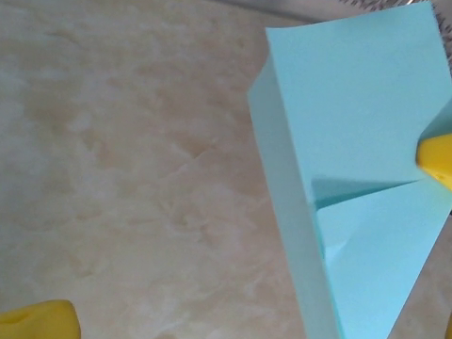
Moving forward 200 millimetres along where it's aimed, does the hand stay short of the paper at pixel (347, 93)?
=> no
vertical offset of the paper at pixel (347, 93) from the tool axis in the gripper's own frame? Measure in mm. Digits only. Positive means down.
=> -30
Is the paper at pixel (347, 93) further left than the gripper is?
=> no
